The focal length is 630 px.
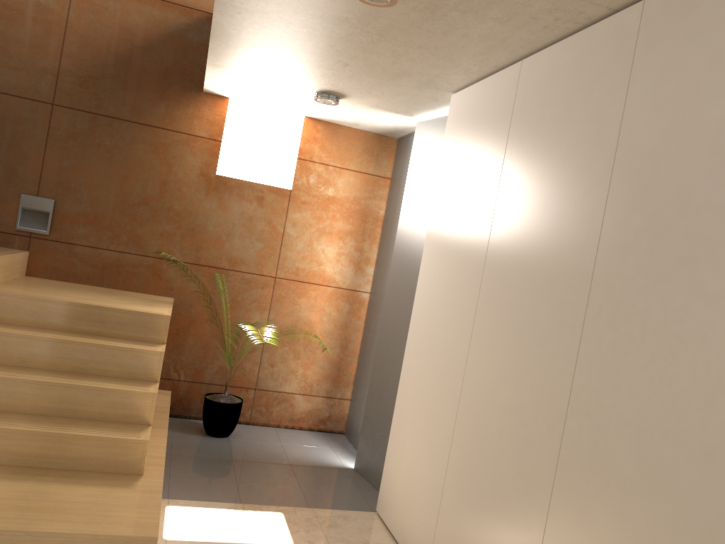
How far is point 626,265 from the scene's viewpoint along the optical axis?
1980 mm

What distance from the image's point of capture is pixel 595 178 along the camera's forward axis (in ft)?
7.24

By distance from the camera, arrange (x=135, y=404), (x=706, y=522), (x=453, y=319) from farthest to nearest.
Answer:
(x=135, y=404)
(x=453, y=319)
(x=706, y=522)

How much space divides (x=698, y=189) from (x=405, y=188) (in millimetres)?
2779

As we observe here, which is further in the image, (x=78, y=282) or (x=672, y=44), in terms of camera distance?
(x=78, y=282)

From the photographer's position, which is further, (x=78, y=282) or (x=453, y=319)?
(x=78, y=282)

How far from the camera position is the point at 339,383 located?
207 inches

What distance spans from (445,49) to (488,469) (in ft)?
6.25

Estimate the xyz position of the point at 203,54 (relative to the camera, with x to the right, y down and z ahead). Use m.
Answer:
(-1.21, -1.65, 4.79)

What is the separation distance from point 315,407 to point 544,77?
3417 millimetres

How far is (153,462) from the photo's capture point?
11.1 ft

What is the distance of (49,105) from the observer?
178 inches

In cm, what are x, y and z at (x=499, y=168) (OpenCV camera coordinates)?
(64, -48, 292)

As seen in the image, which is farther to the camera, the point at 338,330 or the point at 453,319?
the point at 338,330

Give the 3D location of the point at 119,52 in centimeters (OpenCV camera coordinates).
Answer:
(-179, -162, 463)

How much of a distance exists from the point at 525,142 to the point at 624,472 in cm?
145

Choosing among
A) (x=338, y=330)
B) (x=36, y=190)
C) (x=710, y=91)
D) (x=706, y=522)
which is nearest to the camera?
(x=706, y=522)

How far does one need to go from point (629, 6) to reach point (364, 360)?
11.3 feet

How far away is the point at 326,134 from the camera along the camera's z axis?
5082 mm

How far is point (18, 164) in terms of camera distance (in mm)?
4495

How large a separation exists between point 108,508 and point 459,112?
8.65 feet

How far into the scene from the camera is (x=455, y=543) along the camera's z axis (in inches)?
107

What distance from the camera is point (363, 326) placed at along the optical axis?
5.28 metres
